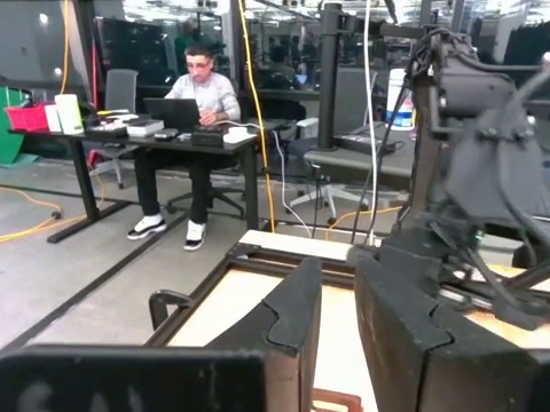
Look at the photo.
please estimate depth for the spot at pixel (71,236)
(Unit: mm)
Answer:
2896 millimeters.
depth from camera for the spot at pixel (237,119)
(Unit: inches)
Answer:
Approximately 108.1 inches.
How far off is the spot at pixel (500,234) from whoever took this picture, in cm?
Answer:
87.3 centimeters from the camera.
